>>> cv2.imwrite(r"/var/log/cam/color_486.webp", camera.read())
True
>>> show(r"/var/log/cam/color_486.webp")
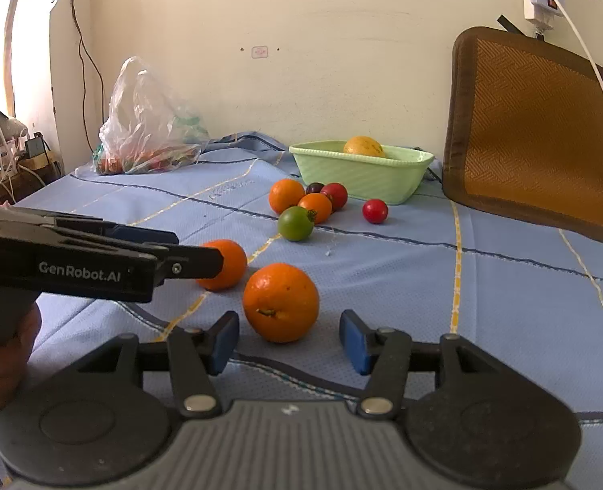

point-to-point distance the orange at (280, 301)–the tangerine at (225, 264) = 2.7 inches
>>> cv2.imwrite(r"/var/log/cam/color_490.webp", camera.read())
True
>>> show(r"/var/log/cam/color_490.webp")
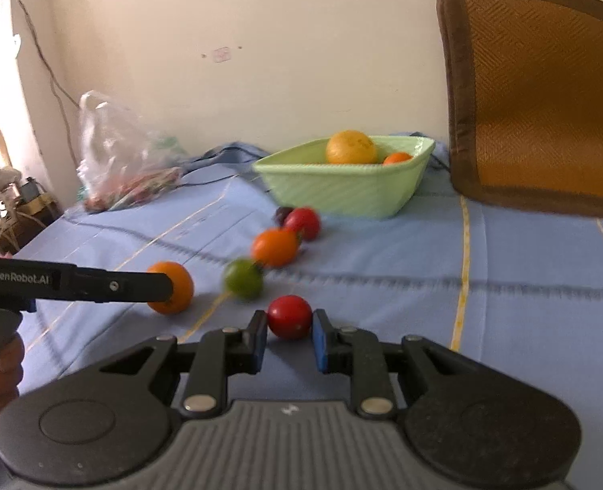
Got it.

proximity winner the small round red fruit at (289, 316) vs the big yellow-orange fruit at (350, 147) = The small round red fruit
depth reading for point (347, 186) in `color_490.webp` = 10.2 inches
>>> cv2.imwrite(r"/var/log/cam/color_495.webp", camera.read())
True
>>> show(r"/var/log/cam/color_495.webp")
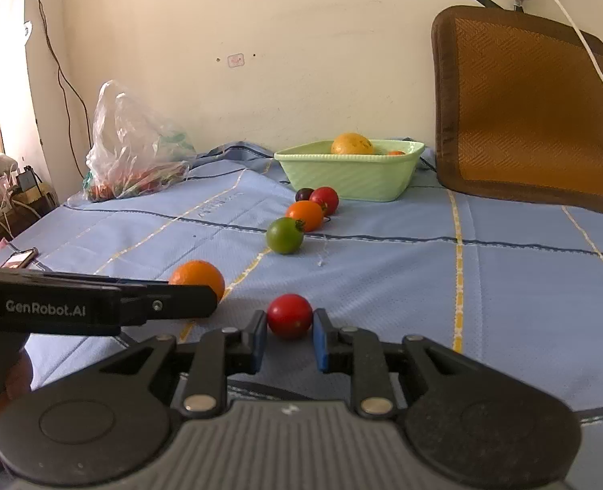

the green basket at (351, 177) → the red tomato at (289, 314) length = 8.6 inches
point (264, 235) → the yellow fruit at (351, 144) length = 8.4 inches
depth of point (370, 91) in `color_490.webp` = 15.1 inches
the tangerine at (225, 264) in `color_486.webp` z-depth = 7.4 inches
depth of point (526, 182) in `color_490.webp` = 10.9 inches
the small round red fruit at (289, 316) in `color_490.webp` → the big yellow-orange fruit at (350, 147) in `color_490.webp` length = 10.5 inches
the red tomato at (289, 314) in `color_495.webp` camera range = 5.6 inches
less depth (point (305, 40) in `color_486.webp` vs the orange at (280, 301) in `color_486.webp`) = The orange at (280, 301) in `color_486.webp`
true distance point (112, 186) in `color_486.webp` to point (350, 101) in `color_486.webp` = 17.3 inches
